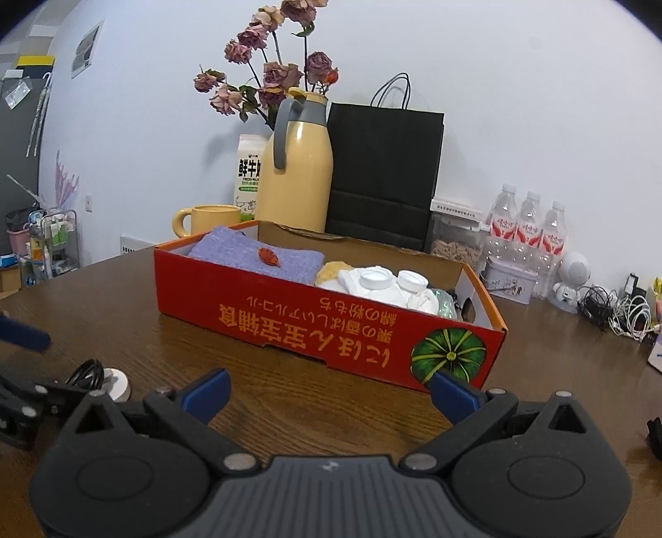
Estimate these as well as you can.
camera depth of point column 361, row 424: 201 millimetres
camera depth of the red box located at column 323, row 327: 241 millimetres
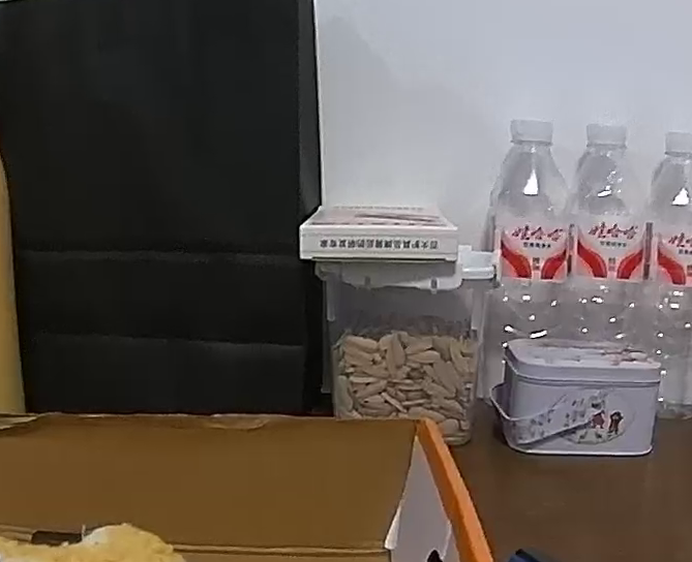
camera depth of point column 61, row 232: 538 millimetres
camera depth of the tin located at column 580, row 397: 490 millimetres
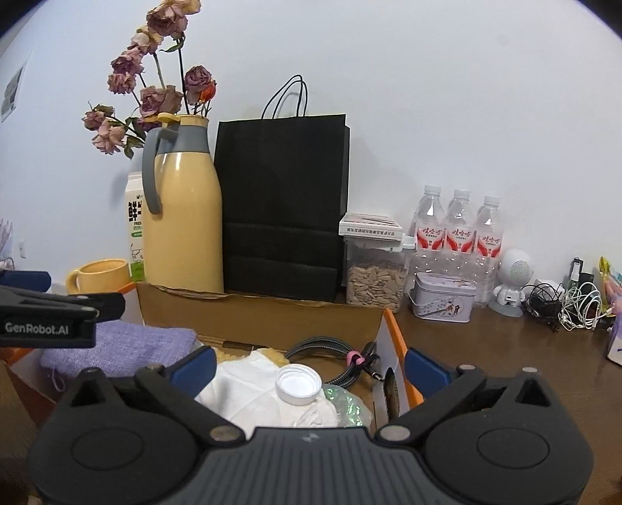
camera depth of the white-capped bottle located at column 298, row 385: 175 millimetres
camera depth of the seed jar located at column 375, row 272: 463 millimetres
